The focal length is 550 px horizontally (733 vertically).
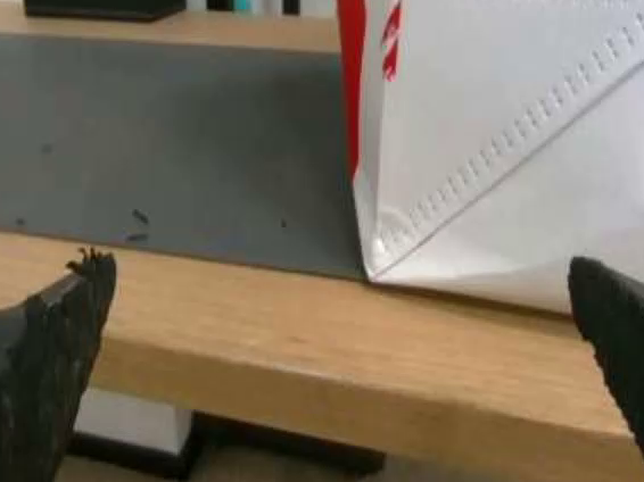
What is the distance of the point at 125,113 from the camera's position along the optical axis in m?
0.463

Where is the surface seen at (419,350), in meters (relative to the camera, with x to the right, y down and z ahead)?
(0.042, 0.036, 0.242)

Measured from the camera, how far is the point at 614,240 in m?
0.230

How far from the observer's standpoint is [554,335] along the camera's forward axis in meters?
0.249

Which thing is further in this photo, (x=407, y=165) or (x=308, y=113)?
(x=308, y=113)

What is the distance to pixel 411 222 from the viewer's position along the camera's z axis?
0.836ft

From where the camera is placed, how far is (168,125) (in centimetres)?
44.0

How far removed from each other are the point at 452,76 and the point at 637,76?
0.068 metres

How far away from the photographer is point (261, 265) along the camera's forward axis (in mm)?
285

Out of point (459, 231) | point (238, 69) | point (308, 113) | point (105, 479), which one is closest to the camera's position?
point (459, 231)

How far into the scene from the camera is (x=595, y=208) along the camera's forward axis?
22.8 centimetres

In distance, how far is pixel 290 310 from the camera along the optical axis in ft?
0.850

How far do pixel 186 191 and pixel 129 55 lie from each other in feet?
1.072

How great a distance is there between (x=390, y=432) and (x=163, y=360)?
0.103 metres

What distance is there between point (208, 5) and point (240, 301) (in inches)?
33.36

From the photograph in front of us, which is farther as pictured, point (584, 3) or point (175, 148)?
point (175, 148)

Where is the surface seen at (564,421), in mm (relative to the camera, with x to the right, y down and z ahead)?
(95, 53, 217)
